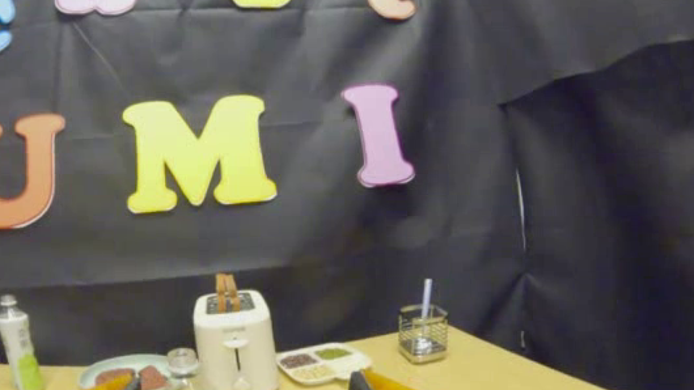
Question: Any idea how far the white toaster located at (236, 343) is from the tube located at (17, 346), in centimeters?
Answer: Close to 39.3 cm.

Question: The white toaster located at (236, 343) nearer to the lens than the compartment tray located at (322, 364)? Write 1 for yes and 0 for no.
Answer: 1

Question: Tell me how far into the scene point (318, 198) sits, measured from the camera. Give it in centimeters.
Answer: Depth: 99.7 cm.

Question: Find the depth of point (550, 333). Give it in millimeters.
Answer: Close to 1060 mm.

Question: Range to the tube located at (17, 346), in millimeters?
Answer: That's 508 mm.

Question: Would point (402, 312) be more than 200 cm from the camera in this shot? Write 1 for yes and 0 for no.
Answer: 0

